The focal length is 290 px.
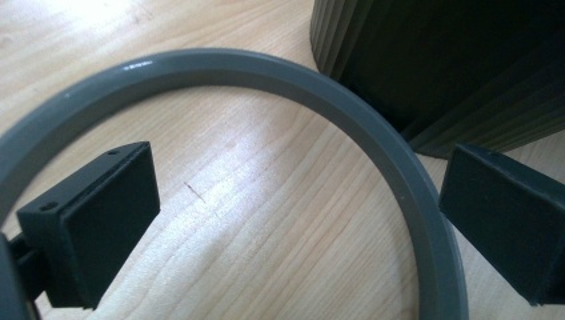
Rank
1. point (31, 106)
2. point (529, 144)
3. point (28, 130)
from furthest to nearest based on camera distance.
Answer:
point (529, 144) > point (31, 106) > point (28, 130)

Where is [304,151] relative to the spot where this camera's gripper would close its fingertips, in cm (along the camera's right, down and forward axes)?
(1.0, -0.1, 8.0)

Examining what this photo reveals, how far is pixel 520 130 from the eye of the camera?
14.8cm

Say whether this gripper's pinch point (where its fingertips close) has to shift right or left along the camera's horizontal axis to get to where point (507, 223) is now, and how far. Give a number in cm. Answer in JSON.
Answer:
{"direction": "right", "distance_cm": 4.9}

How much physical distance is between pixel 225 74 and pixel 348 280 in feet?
0.48

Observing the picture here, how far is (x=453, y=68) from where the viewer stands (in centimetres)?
12.9

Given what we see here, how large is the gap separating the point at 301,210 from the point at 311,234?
15mm

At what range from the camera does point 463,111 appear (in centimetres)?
14.5

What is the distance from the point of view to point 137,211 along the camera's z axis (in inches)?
3.04

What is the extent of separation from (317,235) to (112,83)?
0.494ft

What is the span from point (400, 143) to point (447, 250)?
0.06 m

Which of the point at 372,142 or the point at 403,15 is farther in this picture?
the point at 372,142

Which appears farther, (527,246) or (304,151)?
(304,151)

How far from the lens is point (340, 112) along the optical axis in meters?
0.19

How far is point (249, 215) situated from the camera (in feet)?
0.55

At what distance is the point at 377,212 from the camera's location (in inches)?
6.98

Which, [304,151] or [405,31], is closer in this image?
[405,31]

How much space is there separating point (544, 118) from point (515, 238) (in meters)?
0.10

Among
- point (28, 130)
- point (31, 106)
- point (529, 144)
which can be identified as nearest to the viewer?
point (28, 130)

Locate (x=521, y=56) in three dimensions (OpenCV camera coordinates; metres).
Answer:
(0.091, -0.039, 0.109)

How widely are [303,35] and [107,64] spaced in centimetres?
14.2

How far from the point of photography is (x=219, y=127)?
0.19 metres

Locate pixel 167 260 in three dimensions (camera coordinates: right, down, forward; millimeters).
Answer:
(-61, 53, 153)

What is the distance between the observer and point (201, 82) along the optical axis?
19.4 cm

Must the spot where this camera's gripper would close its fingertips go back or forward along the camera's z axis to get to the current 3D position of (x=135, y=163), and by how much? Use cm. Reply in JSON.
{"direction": "back", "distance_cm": 3.2}

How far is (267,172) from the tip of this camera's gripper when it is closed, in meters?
0.07

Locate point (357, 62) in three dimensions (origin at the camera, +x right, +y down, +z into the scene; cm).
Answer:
(4.4, -5.8, 17.0)
